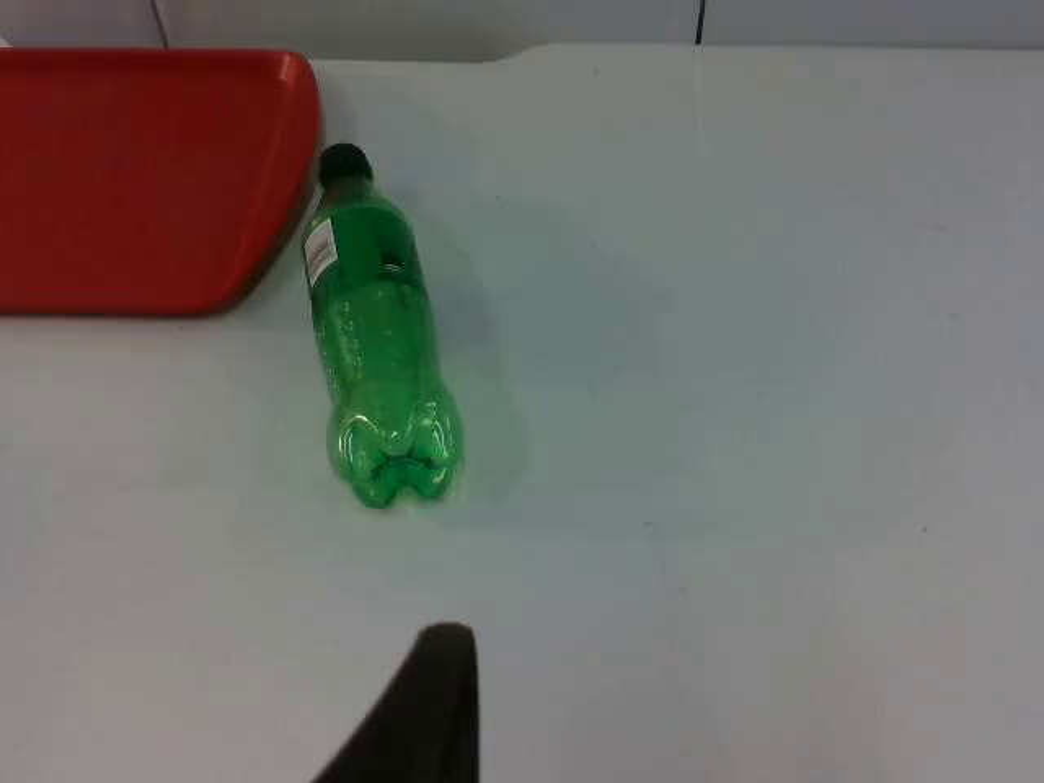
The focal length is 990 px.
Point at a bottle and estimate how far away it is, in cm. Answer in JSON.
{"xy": [393, 433], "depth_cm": 44.8}
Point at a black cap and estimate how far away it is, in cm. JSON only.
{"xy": [343, 159], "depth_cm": 58.1}
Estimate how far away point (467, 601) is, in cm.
44.3
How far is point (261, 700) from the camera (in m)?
0.415
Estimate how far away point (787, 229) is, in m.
0.602
